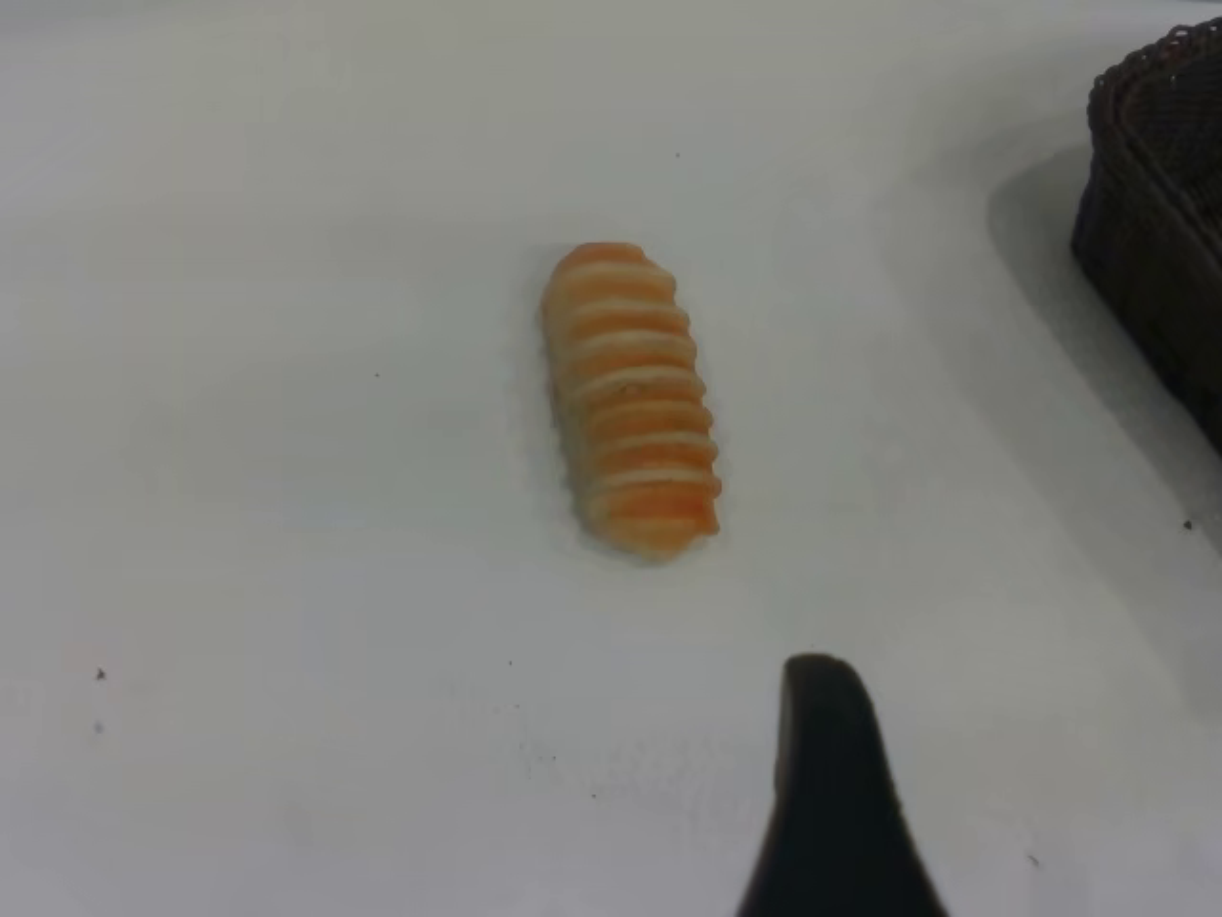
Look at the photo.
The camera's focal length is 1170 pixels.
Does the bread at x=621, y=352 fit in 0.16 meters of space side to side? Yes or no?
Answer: Yes
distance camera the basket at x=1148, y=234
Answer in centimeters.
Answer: Roughly 53.6 centimeters
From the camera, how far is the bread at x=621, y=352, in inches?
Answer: Roughly 19.5 inches
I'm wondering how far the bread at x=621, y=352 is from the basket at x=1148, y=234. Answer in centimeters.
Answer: Roughly 24.9 centimeters
